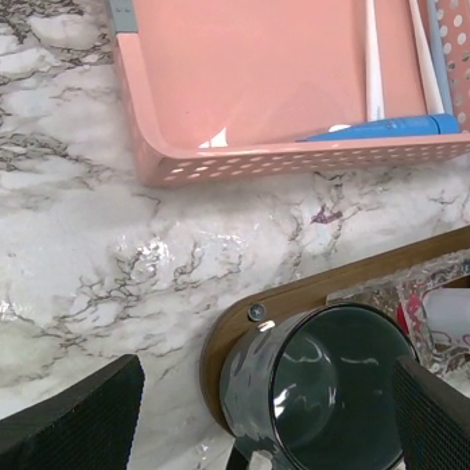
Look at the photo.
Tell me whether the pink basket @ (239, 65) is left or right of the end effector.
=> left
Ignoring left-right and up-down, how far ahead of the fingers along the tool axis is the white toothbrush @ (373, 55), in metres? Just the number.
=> 0.329
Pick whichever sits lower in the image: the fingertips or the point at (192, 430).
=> the point at (192, 430)
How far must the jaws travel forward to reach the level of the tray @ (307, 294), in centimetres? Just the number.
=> 14.9
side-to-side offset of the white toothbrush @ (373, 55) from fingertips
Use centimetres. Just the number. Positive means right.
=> 7.3
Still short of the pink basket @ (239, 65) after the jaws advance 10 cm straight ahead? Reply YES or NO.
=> YES
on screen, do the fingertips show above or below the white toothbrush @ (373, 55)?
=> below
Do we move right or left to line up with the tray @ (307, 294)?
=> right
